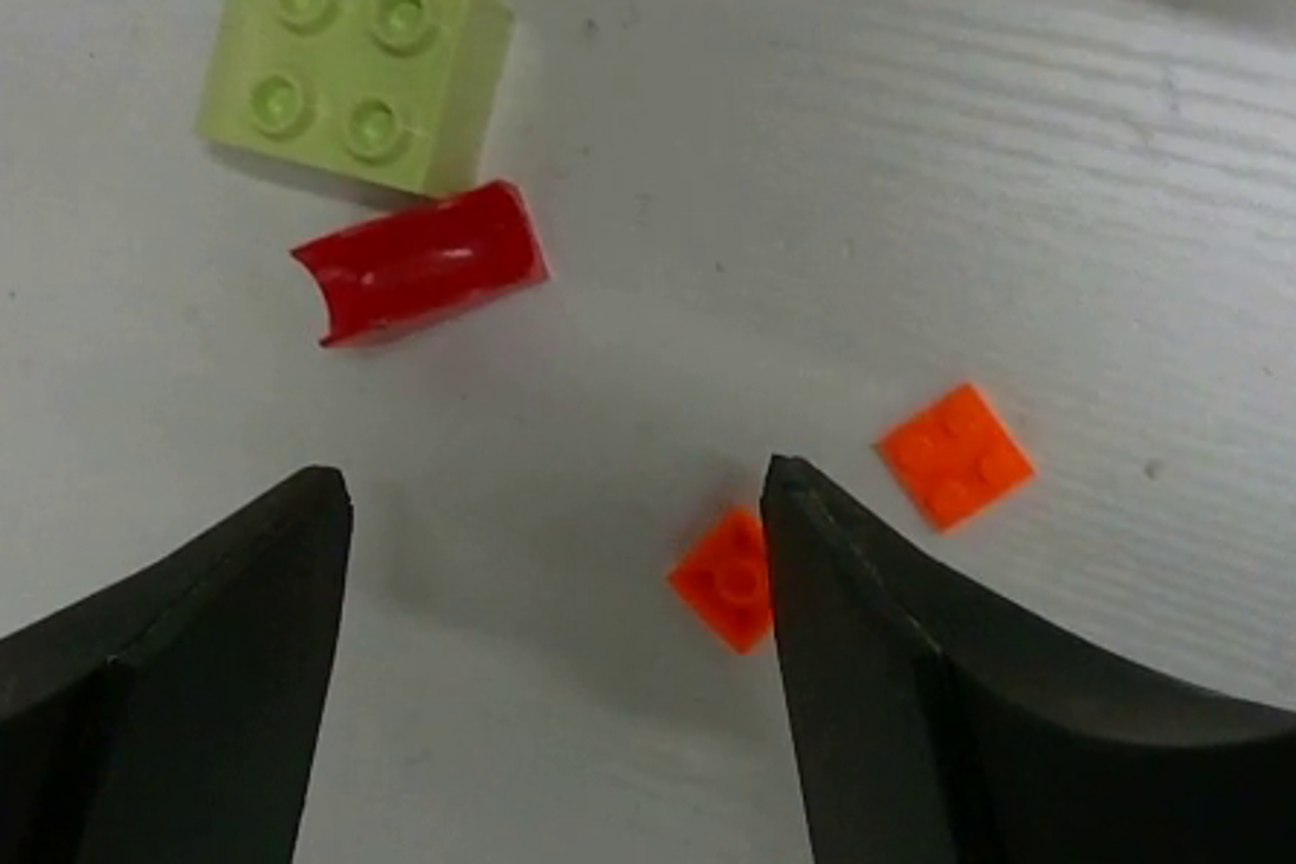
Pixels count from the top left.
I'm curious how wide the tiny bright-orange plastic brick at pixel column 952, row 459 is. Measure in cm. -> approximately 1.6 cm
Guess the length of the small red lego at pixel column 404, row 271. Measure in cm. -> approximately 3.3 cm
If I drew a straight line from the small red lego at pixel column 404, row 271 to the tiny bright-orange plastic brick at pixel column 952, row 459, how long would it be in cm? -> approximately 8.5 cm
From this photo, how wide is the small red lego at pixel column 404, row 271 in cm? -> approximately 1.6 cm
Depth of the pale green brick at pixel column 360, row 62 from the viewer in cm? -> approximately 16.6 cm
